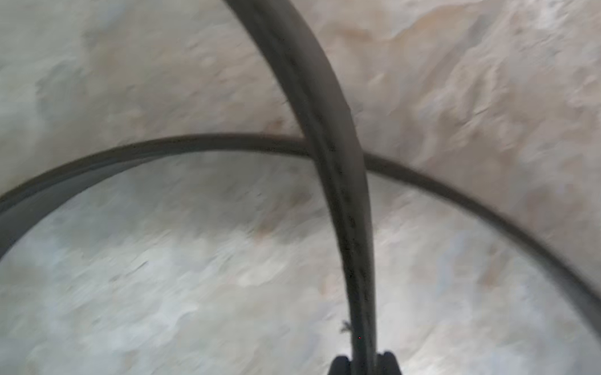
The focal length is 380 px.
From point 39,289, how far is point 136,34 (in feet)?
0.299

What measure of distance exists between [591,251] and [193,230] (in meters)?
0.151

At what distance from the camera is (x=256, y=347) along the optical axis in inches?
6.04

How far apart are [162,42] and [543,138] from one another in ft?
0.465

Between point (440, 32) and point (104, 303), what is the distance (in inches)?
5.96

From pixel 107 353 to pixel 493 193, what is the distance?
0.151 m

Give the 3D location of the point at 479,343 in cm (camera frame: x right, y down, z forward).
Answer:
(7.0, 5.7, 14.5)

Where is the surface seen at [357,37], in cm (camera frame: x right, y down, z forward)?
(2.1, -5.1, 13.2)

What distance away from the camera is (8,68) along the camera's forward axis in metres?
0.146

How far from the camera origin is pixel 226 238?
0.148 metres

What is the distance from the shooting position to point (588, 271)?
0.136m

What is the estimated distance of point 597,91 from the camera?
12.5 cm

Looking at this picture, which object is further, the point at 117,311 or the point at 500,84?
the point at 117,311

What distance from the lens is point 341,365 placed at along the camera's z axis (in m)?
0.091

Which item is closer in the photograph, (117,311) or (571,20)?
(571,20)

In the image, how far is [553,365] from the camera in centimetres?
14.3

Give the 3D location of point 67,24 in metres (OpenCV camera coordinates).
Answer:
(-0.077, -0.053, 0.142)

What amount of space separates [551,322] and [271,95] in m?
0.135

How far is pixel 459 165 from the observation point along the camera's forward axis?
13.5cm

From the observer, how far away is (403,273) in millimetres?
143
